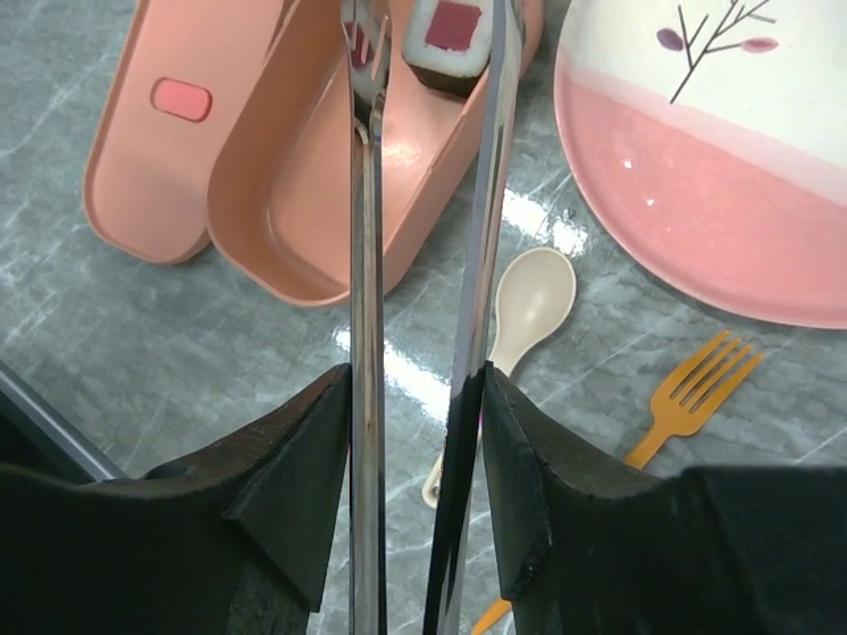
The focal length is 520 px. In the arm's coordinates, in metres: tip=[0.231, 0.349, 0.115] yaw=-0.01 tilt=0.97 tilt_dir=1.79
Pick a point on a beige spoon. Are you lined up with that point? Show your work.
Beige spoon: pixel (536, 290)
Where the gripper would land if lowered straight down: (494, 365)
Error right in the image ≈ 0.021 m
Error up in the image ≈ 0.033 m
Image right, in the arm's axes = (cos(yaw), sin(yaw)) = (cos(-0.01), sin(-0.01)) = (1.000, -0.010)
Image up, in the arm's axes = (-sin(yaw), cos(yaw)) = (0.010, 1.000)
Move = error right × image right + error up × image up = 0.021 × (1.000, -0.010) + 0.033 × (0.010, 1.000) = (0.021, 0.033) m
Goal = tip + move = (0.231, 0.349) + (0.021, 0.033) = (0.252, 0.382) m
Length of the move = √(0.021² + 0.033²) = 0.039 m
Lined up (within 0.02 m)? 0.039 ≥ 0.02, so no
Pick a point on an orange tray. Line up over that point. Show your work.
Orange tray: pixel (257, 172)
Where the gripper would land if lowered straight down: (494, 365)
Error right in the image ≈ -0.118 m
Error up in the image ≈ 0.099 m
Image right, in the arm's axes = (cos(yaw), sin(yaw)) = (cos(-0.01), sin(-0.01)) = (1.000, -0.010)
Image up, in the arm's axes = (-sin(yaw), cos(yaw)) = (0.010, 1.000)
Move = error right × image right + error up × image up = -0.118 × (1.000, -0.010) + 0.099 × (0.010, 1.000) = (-0.117, 0.100) m
Goal = tip + move = (0.231, 0.349) + (-0.117, 0.100) = (0.114, 0.449) m
Length of the move = √((-0.117)² + 0.100²) = 0.154 m
Already lined up (within 0.02 m)? 0.154 ≥ 0.02, so no
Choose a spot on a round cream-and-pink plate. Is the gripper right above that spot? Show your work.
Round cream-and-pink plate: pixel (702, 109)
Where the gripper would land if lowered straight down: (494, 365)
Error right in the image ≈ 0.091 m
Error up in the image ≈ 0.108 m
Image right, in the arm's axes = (cos(yaw), sin(yaw)) = (cos(-0.01), sin(-0.01)) = (1.000, -0.010)
Image up, in the arm's axes = (-sin(yaw), cos(yaw)) = (0.010, 1.000)
Move = error right × image right + error up × image up = 0.091 × (1.000, -0.010) + 0.108 × (0.010, 1.000) = (0.092, 0.107) m
Goal = tip + move = (0.231, 0.349) + (0.092, 0.107) = (0.323, 0.456) m
Length of the move = √(0.092² + 0.107²) = 0.141 m
Lined up (within 0.02 m)? 0.141 ≥ 0.02, so no
